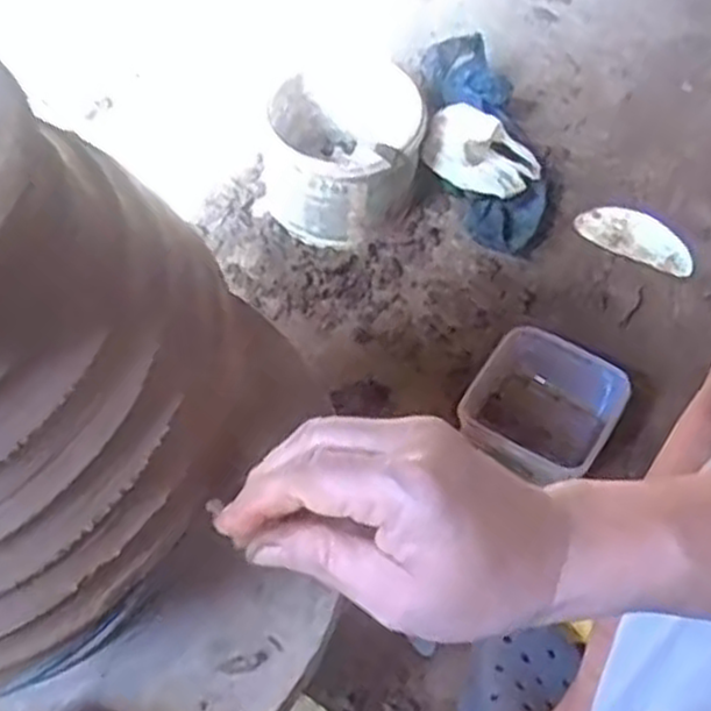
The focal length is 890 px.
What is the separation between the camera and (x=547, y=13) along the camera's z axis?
4.047ft

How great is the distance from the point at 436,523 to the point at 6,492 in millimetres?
161

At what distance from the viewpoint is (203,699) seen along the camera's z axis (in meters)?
0.519

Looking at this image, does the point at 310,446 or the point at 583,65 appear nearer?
the point at 310,446

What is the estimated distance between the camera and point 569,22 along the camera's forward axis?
1214 millimetres

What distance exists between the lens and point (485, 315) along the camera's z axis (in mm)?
979

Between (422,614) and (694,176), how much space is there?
0.875m

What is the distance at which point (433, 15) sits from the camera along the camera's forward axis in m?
1.272

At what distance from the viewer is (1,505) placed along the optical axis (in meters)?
0.333

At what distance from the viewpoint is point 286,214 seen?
3.303ft

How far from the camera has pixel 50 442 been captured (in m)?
0.339

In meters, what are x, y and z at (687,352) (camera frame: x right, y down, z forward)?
(0.349, -0.004, 0.936)

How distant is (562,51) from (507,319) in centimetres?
42.3

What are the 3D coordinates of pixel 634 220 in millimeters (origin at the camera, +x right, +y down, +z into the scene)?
(322, -156, 1028)

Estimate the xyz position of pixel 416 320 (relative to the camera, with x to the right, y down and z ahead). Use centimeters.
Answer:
(6.7, -3.8, 97.8)

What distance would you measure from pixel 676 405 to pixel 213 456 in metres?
0.649

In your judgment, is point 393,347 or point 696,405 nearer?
point 696,405

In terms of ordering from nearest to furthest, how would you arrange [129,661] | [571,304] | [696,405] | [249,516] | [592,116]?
[249,516] < [129,661] < [696,405] < [571,304] < [592,116]

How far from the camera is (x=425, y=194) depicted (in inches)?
41.51

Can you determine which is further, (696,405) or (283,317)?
(283,317)

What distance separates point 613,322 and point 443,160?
25.7 cm

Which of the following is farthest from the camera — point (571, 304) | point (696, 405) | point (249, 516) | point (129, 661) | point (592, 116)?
point (592, 116)

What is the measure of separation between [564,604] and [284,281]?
26.70 inches
